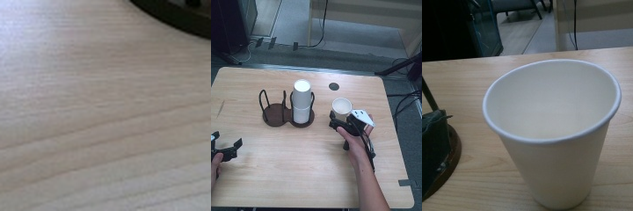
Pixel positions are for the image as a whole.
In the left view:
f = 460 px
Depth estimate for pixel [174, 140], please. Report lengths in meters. 0.171
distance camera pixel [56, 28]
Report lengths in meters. 0.201
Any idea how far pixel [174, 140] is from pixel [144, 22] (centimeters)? 7.3
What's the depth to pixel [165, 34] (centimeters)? 21.9
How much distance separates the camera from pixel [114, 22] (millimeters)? 216
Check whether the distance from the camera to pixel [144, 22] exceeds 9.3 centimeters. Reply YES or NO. YES.
